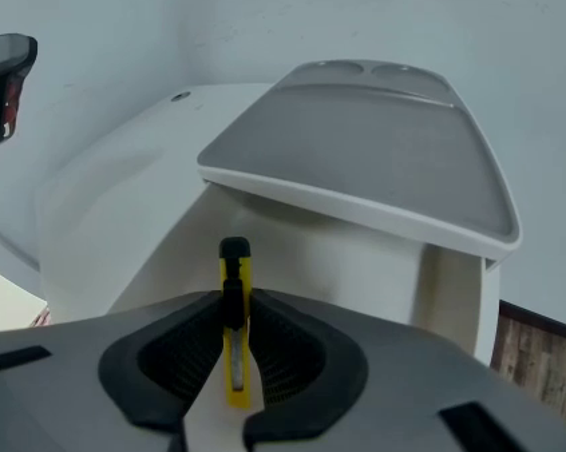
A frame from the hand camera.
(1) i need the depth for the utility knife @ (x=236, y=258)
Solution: 0.111 meters.
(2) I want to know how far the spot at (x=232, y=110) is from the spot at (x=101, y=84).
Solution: 0.575 meters.
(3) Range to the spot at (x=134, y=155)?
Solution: 0.312 meters.
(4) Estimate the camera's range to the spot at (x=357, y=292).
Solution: 0.157 meters.
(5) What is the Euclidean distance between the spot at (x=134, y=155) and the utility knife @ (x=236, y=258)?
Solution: 0.363 meters.
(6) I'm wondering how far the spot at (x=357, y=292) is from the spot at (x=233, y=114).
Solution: 0.361 meters.
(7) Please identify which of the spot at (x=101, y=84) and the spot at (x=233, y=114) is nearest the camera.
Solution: The spot at (x=233, y=114).
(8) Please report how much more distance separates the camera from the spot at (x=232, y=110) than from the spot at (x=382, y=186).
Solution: 0.264 meters.
